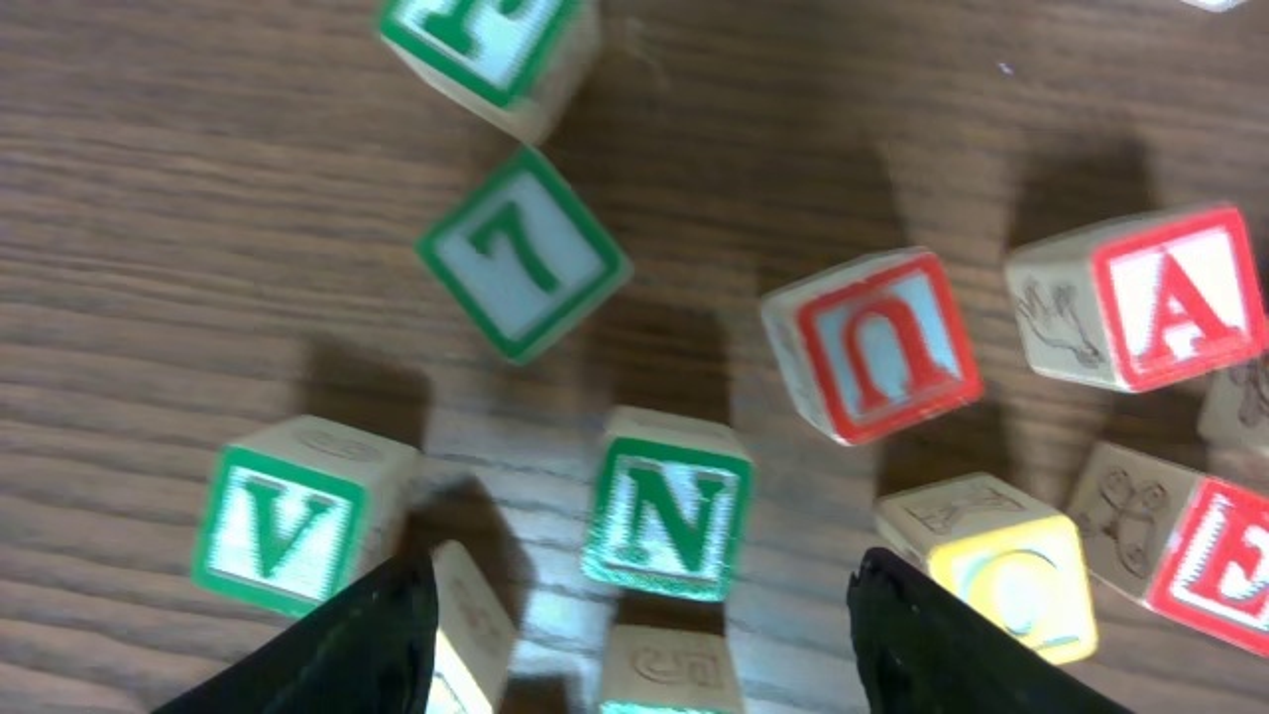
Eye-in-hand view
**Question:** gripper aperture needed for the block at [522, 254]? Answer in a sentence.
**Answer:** To fit around the block at [522, 254], the fingers should spread 2.9 centimeters.

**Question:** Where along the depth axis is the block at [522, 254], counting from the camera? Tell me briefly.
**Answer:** The camera depth at the block at [522, 254] is 11.9 centimeters.

